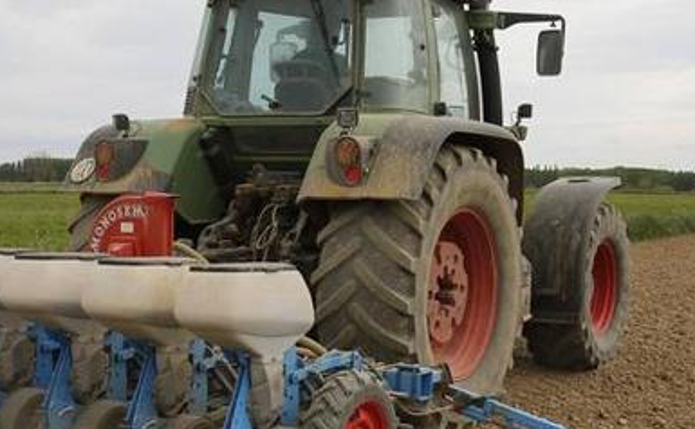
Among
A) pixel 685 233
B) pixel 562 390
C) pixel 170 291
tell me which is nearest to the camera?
pixel 170 291

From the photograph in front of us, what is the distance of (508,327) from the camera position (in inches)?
201

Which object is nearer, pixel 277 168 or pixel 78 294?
pixel 78 294

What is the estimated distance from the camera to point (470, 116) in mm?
5704

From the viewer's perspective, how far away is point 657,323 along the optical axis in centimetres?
849

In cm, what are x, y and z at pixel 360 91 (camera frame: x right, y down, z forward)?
(5, -54, 491)

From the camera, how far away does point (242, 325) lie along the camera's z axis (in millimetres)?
3286

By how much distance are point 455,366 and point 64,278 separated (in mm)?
2021

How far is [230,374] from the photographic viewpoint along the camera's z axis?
3887mm

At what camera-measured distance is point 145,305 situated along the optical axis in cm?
341

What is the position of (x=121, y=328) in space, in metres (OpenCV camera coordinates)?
(-0.72, 0.37, 3.53)

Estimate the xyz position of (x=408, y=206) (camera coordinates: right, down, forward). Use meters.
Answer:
(0.23, -0.03, 4.26)

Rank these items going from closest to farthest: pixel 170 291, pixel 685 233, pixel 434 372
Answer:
1. pixel 170 291
2. pixel 434 372
3. pixel 685 233

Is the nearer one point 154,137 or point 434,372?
point 434,372

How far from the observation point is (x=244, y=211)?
5090mm

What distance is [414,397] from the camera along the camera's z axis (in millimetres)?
3984

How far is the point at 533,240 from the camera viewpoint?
6201mm

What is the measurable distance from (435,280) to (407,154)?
778 mm

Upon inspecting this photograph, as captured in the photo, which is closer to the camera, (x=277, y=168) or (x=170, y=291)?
(x=170, y=291)

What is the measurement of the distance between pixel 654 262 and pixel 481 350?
36.1 ft

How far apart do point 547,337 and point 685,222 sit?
19.2m

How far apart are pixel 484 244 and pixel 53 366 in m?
2.07

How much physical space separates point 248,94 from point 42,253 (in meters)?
1.68
